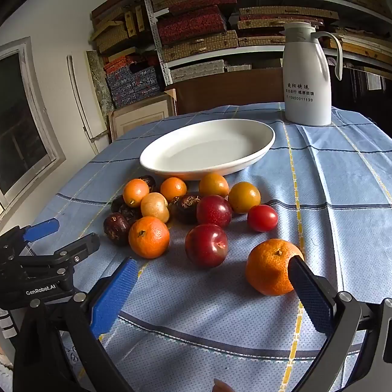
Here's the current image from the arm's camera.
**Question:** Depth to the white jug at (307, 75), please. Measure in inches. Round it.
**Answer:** 13 inches

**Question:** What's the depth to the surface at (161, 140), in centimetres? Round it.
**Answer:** 41 centimetres

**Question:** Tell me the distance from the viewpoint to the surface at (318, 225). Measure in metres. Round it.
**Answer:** 0.17 metres

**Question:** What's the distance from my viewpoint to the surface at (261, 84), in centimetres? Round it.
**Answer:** 102 centimetres

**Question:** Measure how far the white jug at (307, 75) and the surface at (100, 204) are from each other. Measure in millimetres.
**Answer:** 551 millimetres

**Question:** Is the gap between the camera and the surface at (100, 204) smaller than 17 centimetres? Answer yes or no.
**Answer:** no

